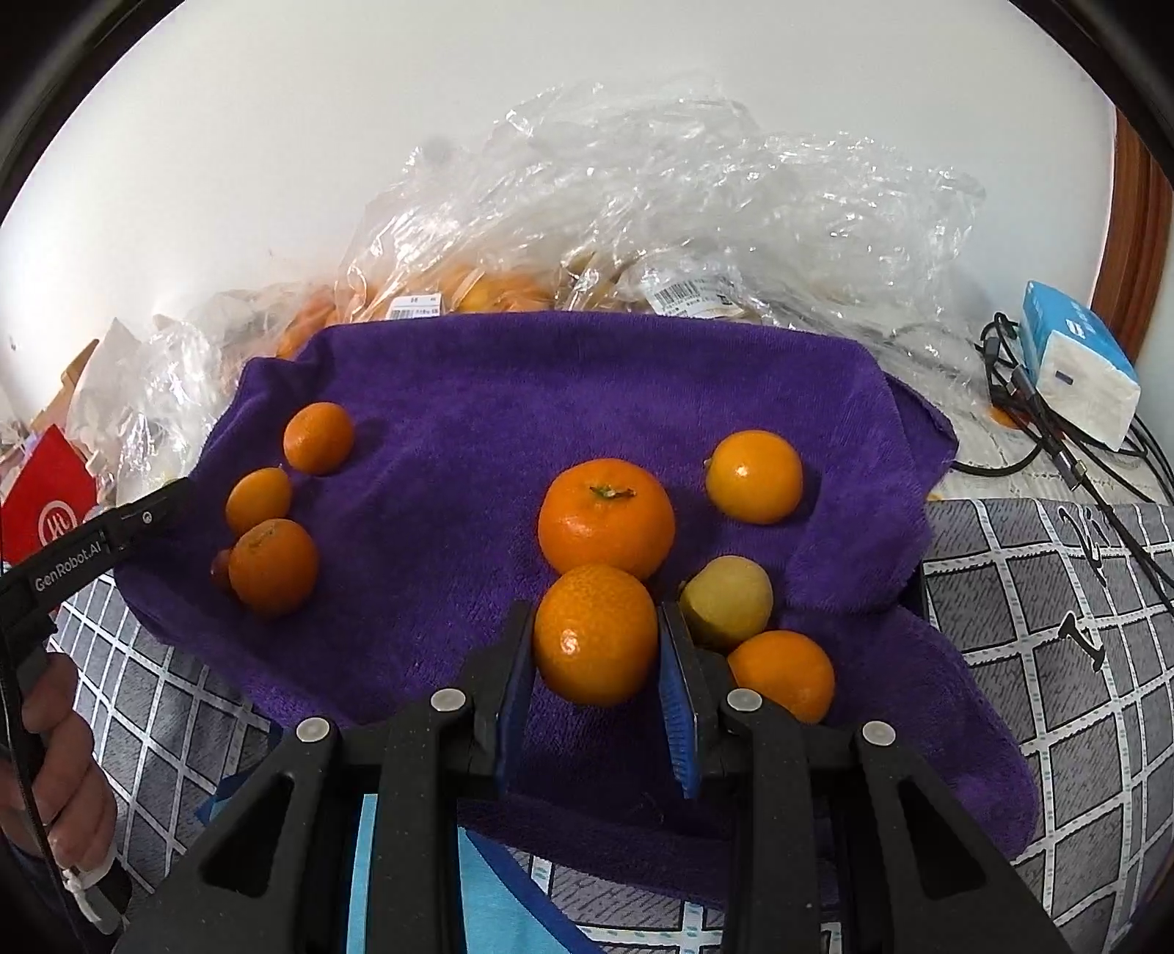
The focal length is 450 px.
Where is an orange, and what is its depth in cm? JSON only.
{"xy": [596, 617], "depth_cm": 10.1}
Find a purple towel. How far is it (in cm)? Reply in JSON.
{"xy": [470, 412], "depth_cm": 22.0}
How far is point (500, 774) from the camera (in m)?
0.064
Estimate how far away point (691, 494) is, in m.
0.168
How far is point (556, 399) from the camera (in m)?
0.216
